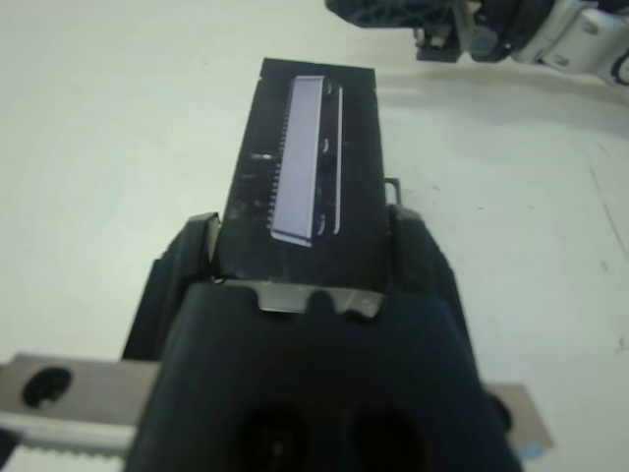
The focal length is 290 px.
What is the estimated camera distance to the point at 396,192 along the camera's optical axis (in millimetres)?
210

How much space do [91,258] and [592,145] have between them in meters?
0.377

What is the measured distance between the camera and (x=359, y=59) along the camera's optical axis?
0.267 metres

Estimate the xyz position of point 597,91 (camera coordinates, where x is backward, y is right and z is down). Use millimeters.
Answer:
(-244, 264, -128)

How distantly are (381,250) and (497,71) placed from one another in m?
0.273

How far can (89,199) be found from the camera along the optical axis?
0.210m

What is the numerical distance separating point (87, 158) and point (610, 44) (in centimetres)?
38.0

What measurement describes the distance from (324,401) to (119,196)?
221 millimetres

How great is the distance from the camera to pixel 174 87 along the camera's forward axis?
0.833ft

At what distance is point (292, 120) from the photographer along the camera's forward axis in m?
0.124

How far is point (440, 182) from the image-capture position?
21.3 cm

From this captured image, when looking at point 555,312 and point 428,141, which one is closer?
point 555,312

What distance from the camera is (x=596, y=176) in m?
0.208

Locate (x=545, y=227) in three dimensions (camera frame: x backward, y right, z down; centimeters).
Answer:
(-19.4, 16.8, -0.7)

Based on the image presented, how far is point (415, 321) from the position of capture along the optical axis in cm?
5.4

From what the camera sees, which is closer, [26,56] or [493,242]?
[493,242]
